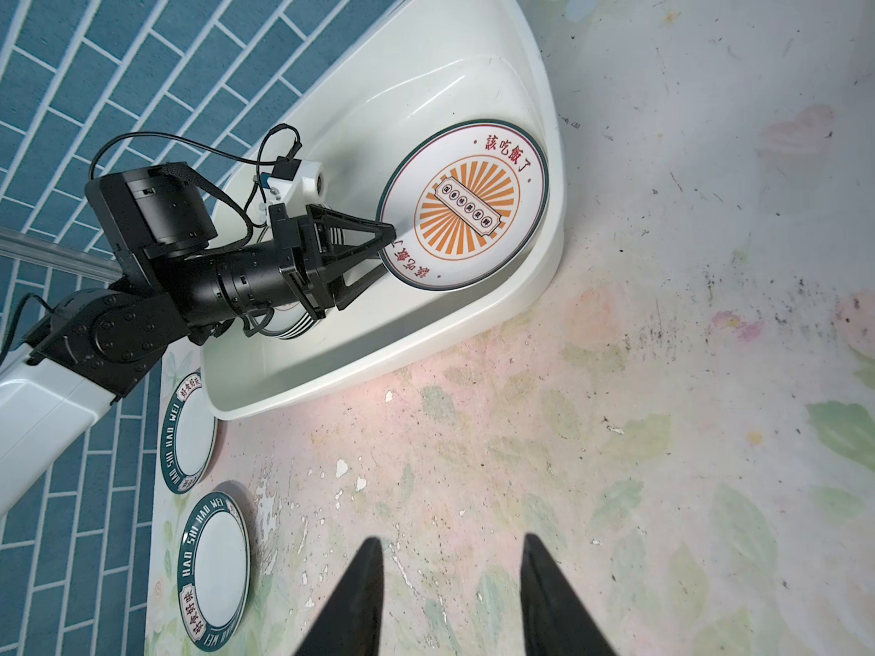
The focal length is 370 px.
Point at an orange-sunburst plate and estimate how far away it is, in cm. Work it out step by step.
Location: (464, 204)
Opposite edges: (392, 272), (532, 138)
Apparent span = √((532 - 392)² + (272 - 138)²) = 194 px
Physical span ≈ 18.0 cm
Depth = focal length · physical span / apparent span = 370 · 18.0 / 194 = 34.3 cm
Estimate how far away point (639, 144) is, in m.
0.309
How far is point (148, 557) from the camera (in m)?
0.671
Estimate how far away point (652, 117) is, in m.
0.306
